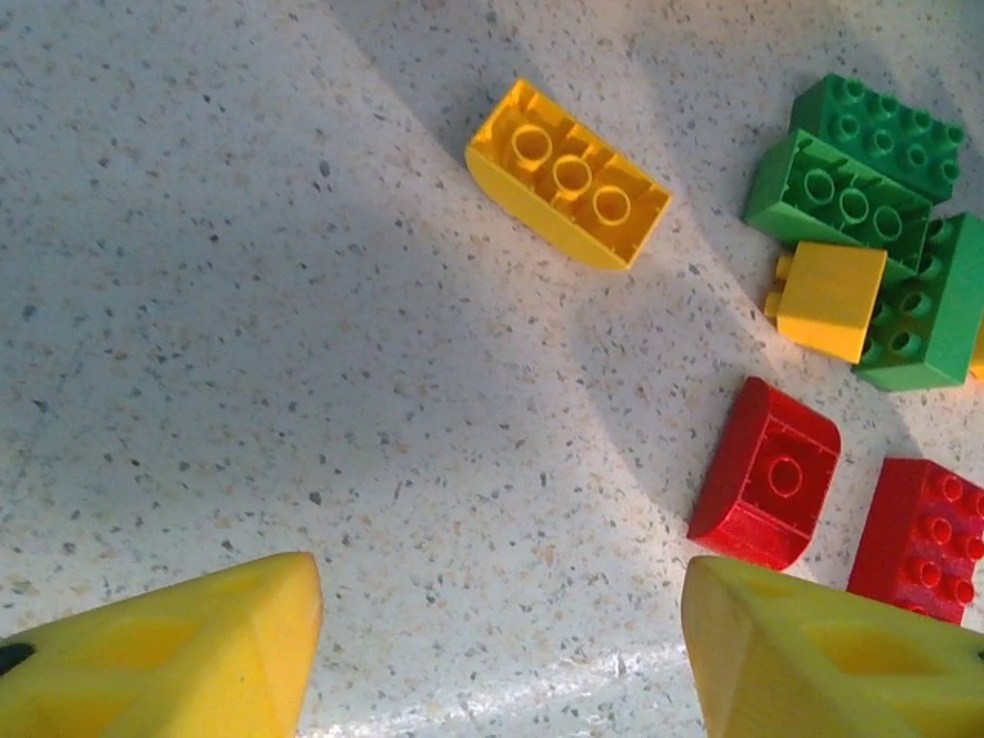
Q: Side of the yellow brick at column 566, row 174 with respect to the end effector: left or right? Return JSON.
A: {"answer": "right"}
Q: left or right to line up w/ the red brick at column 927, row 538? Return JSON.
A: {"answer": "right"}
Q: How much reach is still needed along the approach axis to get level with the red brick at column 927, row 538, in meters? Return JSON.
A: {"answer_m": 0.095}
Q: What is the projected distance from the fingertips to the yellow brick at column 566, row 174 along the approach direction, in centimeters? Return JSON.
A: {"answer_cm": 13.6}
